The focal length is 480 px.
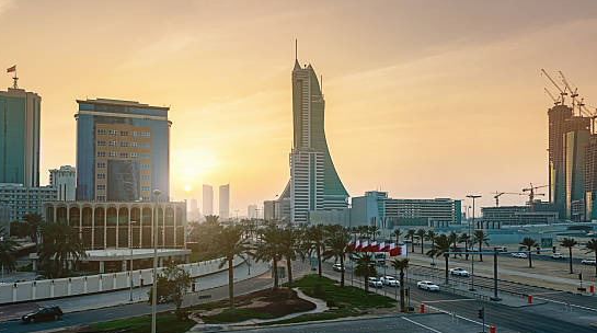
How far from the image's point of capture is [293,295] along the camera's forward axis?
7025 centimetres

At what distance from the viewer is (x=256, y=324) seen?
52.2m

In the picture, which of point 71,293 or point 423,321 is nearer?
point 423,321

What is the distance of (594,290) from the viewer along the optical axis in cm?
7347

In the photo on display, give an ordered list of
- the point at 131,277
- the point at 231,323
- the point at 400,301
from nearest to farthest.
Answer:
the point at 231,323
the point at 400,301
the point at 131,277

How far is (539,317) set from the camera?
55.3m

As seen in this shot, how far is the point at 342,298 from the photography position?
6789 cm

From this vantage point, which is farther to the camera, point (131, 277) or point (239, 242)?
point (131, 277)

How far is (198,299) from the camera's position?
231 ft

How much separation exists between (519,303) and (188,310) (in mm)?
43693

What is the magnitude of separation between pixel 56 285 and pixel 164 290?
90.6 feet

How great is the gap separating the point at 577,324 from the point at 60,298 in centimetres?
6822

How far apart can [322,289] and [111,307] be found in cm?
3052

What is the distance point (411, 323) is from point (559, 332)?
14.8 metres

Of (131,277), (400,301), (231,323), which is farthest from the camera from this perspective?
(131,277)

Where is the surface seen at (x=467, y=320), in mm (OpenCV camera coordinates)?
(19354, 17687, 54071)

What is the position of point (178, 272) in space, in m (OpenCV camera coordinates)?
(-13.97, 12.31, 55.59)

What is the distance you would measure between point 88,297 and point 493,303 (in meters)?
58.9

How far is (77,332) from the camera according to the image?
1948 inches

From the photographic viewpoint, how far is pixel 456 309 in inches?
2388

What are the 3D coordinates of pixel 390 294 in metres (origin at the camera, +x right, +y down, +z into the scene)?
(14.38, 19.97, 73.88)

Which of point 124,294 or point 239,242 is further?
point 124,294

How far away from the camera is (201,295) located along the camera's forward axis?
74.9m
